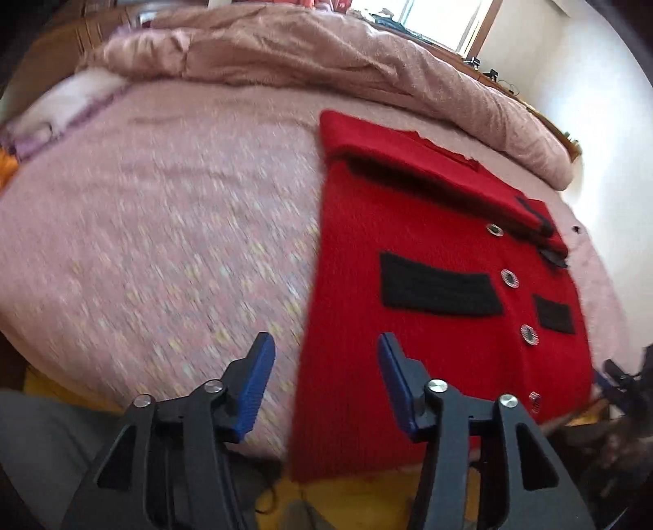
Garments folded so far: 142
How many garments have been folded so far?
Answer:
142 garments
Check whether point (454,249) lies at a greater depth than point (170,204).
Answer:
Yes
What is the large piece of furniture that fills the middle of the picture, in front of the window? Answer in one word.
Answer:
Bed
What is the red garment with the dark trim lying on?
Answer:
The red garment is lying on the pink bedspread.
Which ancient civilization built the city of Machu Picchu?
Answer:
Machu Picchu was built by the Inca civilization.
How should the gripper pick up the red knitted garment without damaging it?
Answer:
Grip a folded part of the fabric gently, away from the buttons, and lift slowly so the knit doesn't snag or stretch.
